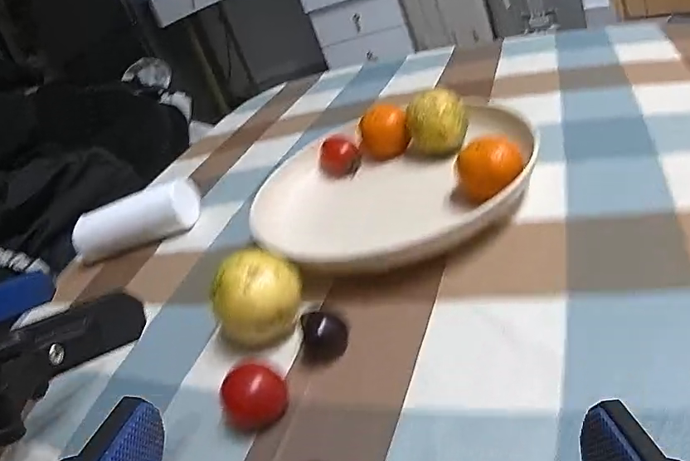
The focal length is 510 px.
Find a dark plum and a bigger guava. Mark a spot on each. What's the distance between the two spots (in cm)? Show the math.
Dark plum: pixel (324, 335), depth: about 25.4 cm
Bigger guava: pixel (258, 297), depth: about 26.4 cm
Gap in the image plane: about 4.0 cm
Depth gap = 26.4 - 25.4 = 1.0 cm
Total distance = sqrt(gap in the image plane^2 + depth gap^2) = sqrt(4.0^2 + 1.0^2) = 4.1 cm
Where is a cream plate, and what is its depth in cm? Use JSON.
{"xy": [349, 223], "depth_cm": 37.0}
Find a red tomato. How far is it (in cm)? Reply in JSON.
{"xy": [254, 394], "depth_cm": 22.6}
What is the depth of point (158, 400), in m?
0.277
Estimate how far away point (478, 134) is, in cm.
39.0
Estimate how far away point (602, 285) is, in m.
0.241
